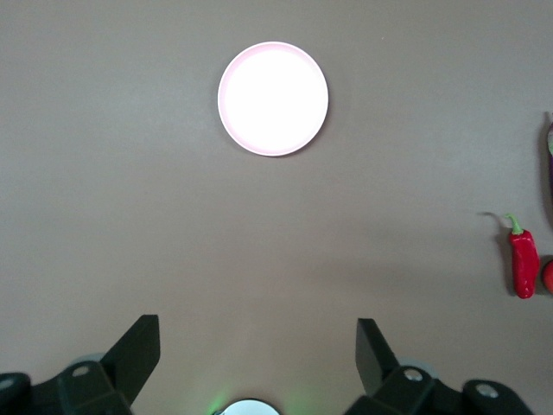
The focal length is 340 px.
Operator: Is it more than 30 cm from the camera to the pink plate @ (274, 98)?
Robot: yes
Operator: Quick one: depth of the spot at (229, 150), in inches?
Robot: about 25.1 in
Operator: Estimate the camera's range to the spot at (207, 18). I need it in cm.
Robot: about 60.9 cm
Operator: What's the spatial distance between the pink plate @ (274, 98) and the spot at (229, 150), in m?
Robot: about 0.127 m
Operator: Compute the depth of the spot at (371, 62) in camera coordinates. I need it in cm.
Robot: about 60.4 cm
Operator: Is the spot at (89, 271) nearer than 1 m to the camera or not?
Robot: yes
